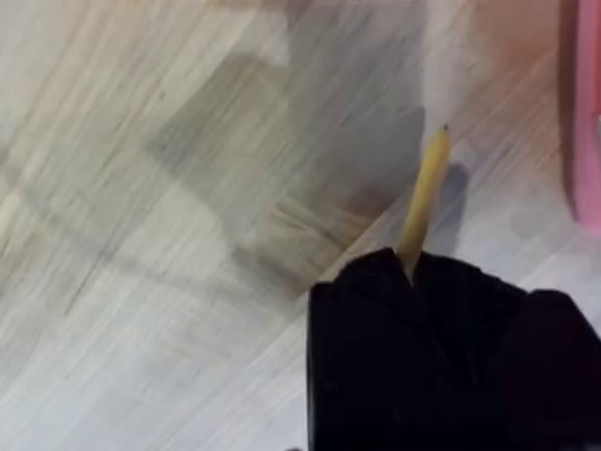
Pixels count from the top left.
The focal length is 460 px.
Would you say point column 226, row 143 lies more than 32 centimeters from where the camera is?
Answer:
No.
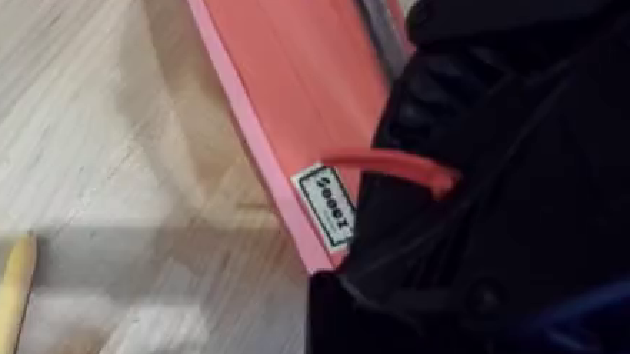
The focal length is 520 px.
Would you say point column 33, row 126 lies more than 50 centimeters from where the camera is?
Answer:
No.
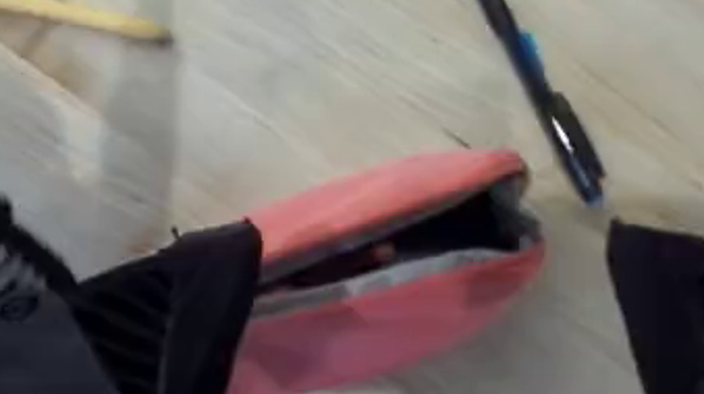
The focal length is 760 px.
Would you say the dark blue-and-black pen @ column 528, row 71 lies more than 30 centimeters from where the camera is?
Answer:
Yes.
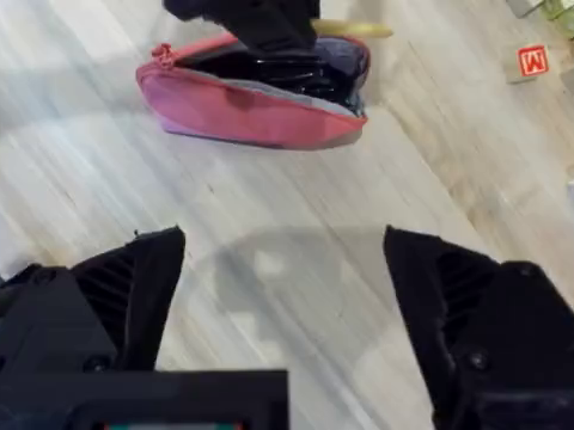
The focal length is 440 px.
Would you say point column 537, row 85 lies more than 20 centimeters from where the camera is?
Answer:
Yes.
